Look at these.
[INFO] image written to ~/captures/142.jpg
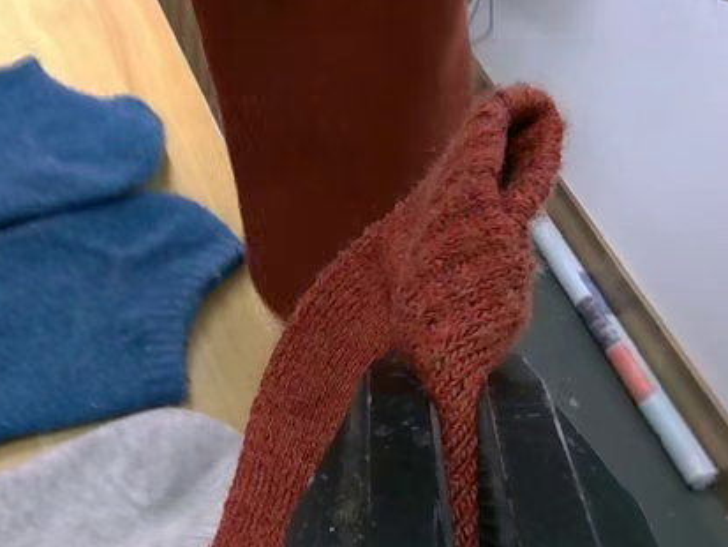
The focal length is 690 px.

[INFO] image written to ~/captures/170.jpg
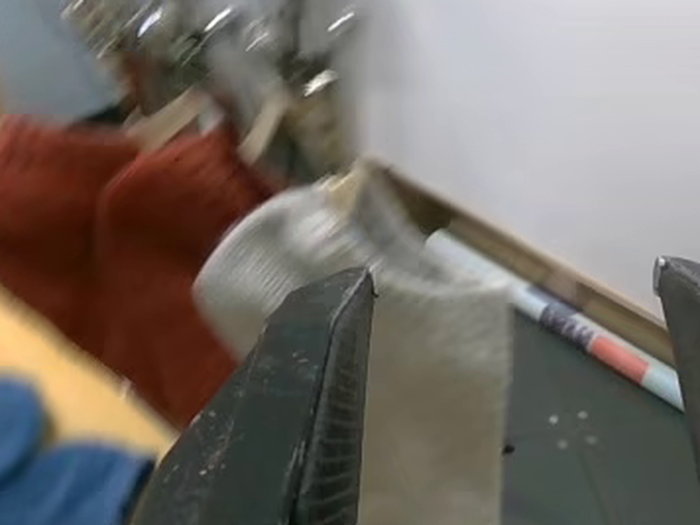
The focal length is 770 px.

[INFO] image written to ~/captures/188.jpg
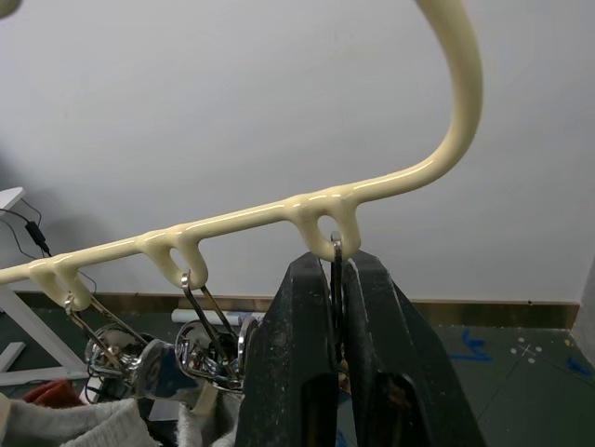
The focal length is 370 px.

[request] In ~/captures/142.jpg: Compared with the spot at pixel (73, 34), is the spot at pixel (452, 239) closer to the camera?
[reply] yes
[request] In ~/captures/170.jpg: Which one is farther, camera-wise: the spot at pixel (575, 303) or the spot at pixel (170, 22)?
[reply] The spot at pixel (575, 303) lies farther out.
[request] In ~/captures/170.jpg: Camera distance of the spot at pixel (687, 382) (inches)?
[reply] Its depth is about 3.6 in.
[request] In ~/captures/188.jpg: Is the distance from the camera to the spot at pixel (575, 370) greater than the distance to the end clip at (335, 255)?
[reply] yes
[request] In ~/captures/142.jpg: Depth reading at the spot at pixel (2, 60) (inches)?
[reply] Estimated at 13.6 in.
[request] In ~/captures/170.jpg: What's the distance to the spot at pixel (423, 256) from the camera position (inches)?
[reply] That's 7.8 in.
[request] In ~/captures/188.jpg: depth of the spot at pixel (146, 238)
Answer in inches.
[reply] Looks like 4.1 in.
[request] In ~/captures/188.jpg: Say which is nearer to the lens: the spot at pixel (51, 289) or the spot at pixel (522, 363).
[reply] Pretty sure it's the spot at pixel (51, 289).
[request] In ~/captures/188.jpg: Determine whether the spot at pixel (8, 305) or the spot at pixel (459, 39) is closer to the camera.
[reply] Going with the spot at pixel (459, 39).
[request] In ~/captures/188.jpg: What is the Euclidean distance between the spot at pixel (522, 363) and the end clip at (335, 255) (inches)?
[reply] They're about 42.2 in apart.
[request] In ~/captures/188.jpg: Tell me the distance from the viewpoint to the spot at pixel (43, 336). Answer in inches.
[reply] The depth is 40.3 in.
